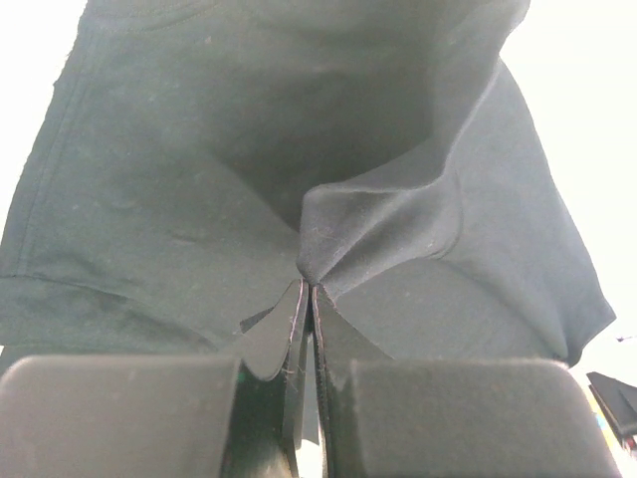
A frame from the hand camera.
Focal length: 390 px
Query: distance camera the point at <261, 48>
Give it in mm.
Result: 212 millimeters.
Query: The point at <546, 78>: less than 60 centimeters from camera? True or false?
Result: True.
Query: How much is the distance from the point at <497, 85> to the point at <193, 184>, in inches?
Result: 8.8 inches.
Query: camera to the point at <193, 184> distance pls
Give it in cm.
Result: 23.6 centimeters.
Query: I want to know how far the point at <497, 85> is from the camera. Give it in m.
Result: 0.278 meters.
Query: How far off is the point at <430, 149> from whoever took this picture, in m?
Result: 0.277 meters.
